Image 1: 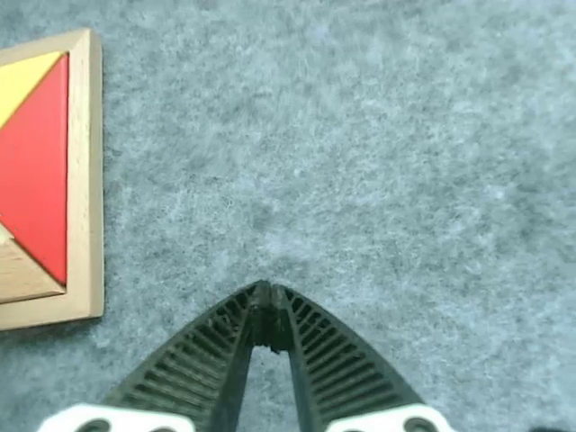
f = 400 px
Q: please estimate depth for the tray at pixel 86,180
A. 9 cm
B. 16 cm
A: B
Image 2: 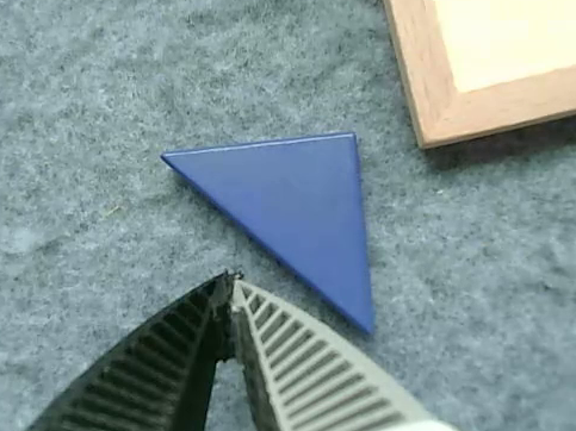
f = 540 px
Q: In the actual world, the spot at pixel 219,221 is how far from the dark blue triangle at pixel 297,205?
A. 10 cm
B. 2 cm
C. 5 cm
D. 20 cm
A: B
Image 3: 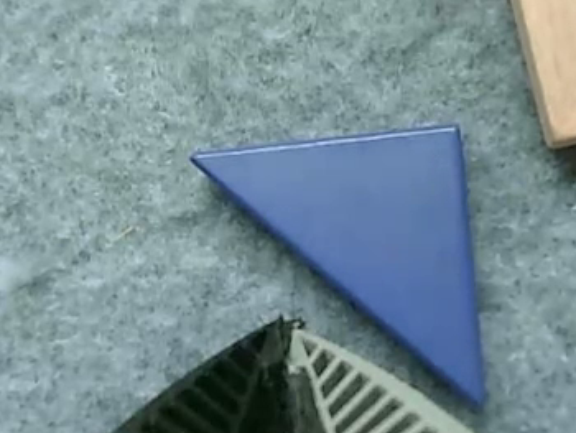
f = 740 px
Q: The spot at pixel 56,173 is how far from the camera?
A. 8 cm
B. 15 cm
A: B
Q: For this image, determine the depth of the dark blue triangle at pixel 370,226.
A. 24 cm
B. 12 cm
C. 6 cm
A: B
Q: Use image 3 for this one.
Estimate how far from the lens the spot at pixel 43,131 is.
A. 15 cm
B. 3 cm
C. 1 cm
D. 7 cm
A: A
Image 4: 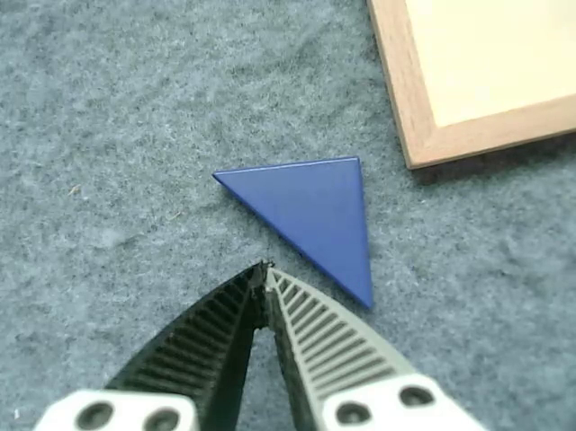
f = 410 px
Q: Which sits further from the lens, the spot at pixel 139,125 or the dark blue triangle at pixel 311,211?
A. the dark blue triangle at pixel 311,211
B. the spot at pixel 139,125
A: B
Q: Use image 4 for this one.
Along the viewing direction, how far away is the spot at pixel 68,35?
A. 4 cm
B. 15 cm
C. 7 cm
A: B
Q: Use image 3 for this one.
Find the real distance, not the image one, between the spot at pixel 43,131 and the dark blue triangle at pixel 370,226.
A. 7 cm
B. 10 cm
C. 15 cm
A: A
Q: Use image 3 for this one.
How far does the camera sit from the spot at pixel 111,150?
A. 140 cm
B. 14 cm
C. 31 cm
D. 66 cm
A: B
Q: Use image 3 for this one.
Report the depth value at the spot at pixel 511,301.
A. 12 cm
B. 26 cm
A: A
